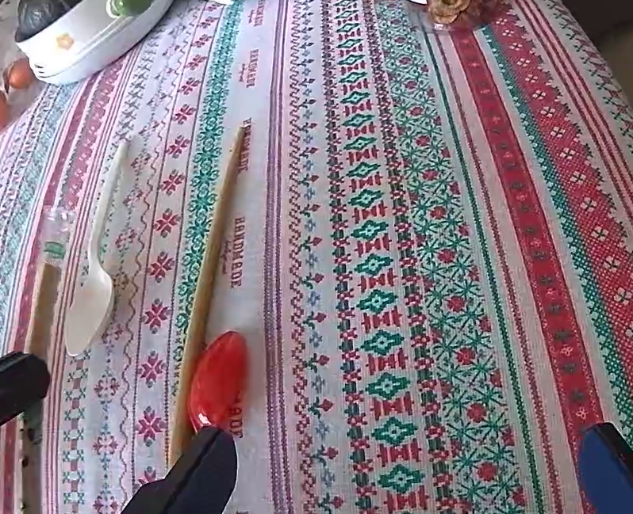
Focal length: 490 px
how far the bare chopstick @ (212, 248) from the spot at (514, 215)
Round it. (Use can't see it if it's out of view.)

Approximately 14cm.

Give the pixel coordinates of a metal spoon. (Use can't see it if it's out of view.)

can't see it

Check whether the camera can see a red spoon.

Yes.

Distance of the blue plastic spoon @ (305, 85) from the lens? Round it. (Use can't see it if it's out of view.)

can't see it

Give a pixel on a white spoon, and its distance along the optical axis in centimetres. (Use can't see it if it's out of view.)

(93, 306), 24cm

Between the spot at (166, 11) and the spot at (496, 361), which is at greater depth?

The farther one is the spot at (166, 11).

